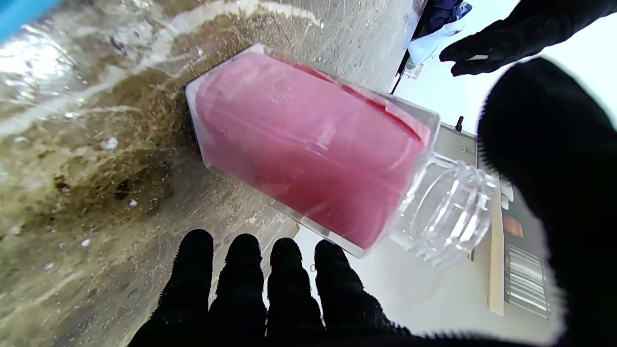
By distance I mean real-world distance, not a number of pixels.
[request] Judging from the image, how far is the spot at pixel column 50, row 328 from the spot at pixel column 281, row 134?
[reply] ~14.0 centimetres
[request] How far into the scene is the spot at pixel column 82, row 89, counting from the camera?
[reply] The depth is 8.6 centimetres.
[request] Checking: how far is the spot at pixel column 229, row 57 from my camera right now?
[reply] Close to 13.8 centimetres.
